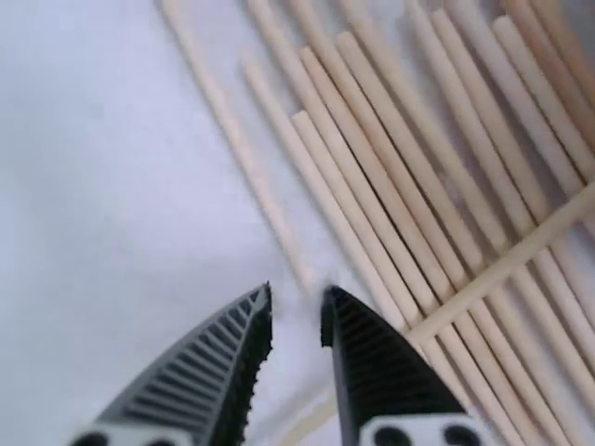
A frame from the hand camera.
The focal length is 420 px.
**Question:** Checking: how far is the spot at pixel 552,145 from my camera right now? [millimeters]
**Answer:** Around 121 mm.

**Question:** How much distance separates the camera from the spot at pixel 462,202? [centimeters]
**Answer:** Its depth is about 13.0 cm.

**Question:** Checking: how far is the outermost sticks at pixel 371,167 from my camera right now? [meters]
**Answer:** The depth is 0.131 m.

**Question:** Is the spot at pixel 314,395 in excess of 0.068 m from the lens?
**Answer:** yes

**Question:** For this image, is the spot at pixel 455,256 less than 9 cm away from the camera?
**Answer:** no

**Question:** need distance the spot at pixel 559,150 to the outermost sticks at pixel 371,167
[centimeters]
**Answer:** About 5.3 cm, straight-line.

